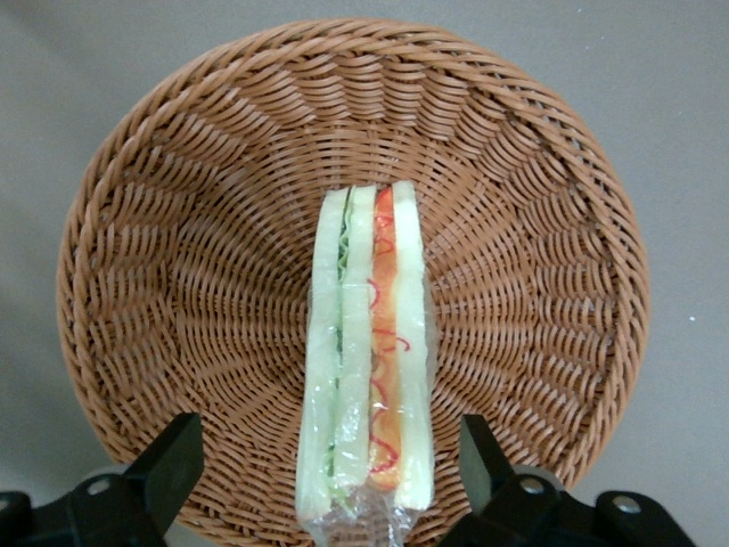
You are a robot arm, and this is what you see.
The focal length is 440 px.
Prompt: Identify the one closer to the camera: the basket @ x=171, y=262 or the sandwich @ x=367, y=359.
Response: The sandwich is in front.

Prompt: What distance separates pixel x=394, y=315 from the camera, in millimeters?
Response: Its depth is about 186 mm.

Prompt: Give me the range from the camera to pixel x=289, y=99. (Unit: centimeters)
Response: Roughly 21.5 cm.

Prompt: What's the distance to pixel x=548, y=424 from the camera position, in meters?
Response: 0.252 m.

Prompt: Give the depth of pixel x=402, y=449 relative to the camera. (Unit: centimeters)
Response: I'd estimate 16.2 cm.

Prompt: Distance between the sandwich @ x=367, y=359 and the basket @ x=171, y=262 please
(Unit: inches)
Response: My estimate is 5.7 in.

